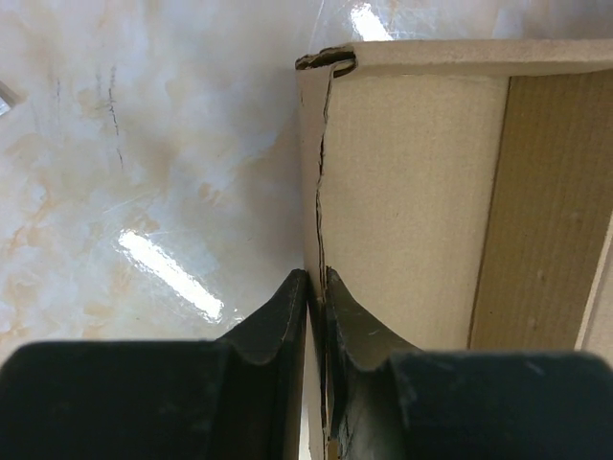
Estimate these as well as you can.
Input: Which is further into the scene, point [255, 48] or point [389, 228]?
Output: Point [389, 228] is farther.
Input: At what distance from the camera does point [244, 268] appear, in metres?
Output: I'd estimate 0.165 m.
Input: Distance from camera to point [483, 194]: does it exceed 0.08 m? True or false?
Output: true
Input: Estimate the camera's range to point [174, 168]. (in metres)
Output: Point [174, 168] sits about 0.146 m away.
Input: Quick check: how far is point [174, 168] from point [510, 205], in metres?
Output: Somewhere around 0.139 m.
